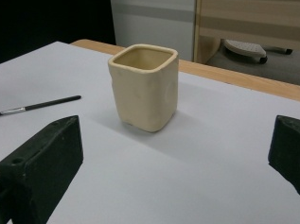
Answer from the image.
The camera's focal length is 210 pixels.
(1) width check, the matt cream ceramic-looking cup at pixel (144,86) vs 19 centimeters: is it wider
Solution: no
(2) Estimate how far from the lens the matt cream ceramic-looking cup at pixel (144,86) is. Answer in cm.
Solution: 25.7
